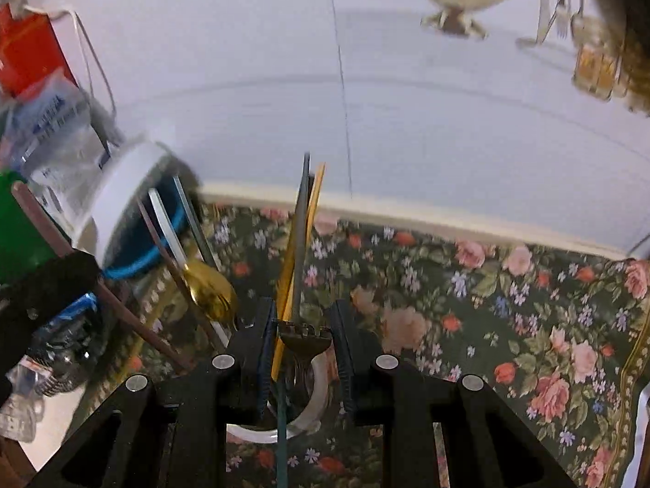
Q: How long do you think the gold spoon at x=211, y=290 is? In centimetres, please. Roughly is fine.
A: 5 centimetres
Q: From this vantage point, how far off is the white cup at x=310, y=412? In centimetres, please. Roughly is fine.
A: 17 centimetres
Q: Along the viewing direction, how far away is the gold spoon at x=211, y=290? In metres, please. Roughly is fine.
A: 0.19 metres
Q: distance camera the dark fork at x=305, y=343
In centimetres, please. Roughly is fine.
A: 11 centimetres
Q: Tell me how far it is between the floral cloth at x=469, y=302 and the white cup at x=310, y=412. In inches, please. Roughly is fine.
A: 9 inches
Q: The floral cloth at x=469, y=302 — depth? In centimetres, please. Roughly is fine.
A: 28 centimetres
